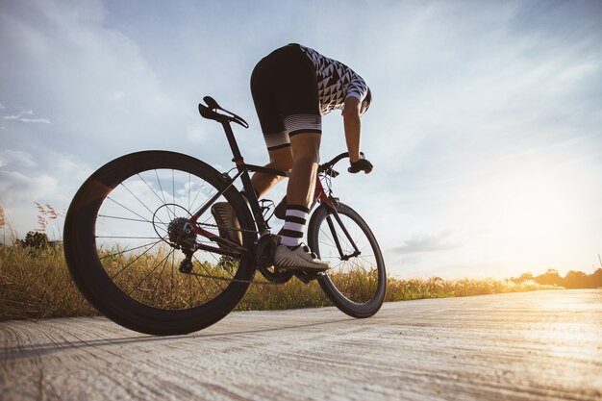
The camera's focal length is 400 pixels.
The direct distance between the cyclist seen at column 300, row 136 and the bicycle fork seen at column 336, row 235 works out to 0.91 m.
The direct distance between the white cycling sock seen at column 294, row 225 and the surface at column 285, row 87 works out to 0.62 m.
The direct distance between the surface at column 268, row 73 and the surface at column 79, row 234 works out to 1.07 m.
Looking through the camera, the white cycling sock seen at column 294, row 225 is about 1.70 m away.
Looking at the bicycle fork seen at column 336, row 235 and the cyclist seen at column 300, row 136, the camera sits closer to the cyclist.
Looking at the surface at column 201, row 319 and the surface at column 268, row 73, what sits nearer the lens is the surface at column 201, row 319.
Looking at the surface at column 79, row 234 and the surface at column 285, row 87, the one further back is the surface at column 285, row 87.
